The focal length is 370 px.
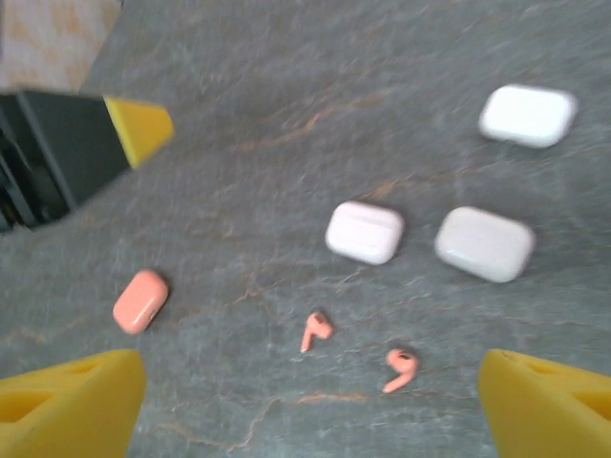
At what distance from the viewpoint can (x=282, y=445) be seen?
0.283 meters

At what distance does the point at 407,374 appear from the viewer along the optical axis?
0.260 metres

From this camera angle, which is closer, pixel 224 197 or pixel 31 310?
pixel 224 197

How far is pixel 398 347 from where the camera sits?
0.275 metres

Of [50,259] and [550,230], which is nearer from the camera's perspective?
[550,230]

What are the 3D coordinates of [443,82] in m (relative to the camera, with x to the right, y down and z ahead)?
(0.122, -0.131, 0.338)

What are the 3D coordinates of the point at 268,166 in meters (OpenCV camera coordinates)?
(-0.042, -0.061, 0.385)

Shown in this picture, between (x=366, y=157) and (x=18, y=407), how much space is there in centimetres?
30.8

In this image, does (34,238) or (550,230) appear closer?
(550,230)

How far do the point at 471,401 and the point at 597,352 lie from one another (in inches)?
3.23

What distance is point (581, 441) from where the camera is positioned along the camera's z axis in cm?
6.0

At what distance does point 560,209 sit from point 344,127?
19.6 cm

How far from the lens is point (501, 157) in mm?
294

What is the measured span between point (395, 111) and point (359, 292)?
0.566ft

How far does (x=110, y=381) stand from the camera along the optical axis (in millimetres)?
79

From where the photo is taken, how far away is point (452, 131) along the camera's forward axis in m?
0.318

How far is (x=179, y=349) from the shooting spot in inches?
13.79

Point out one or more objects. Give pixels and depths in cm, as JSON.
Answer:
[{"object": "coral case", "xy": [139, 301], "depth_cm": 36.6}]
